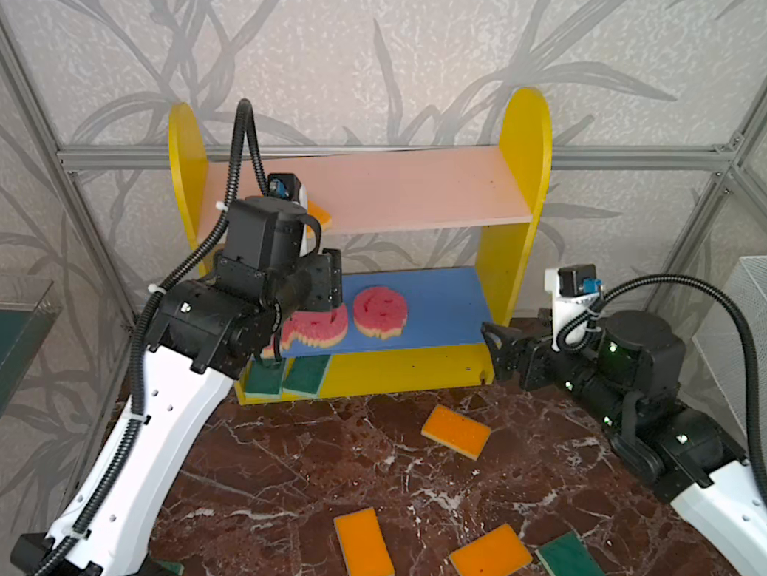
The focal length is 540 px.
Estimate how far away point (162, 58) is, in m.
0.858
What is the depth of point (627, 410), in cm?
53.4
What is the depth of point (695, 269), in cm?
112.0
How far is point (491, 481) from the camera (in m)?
0.979
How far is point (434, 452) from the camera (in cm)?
101.7
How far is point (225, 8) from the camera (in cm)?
80.7
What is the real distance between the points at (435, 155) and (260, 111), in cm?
31.3
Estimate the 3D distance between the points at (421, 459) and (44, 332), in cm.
64.5
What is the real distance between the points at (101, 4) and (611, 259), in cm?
103.0
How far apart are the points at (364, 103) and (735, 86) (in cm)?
60.6
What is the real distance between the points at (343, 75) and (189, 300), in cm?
60.8
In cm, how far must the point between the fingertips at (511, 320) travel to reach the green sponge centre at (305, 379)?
50.8
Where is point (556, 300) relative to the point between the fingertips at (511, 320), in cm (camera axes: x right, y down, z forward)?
2.0, -1.3, -10.9
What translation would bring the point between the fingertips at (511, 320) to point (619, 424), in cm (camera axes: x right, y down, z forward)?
6.5, 11.6, -16.1
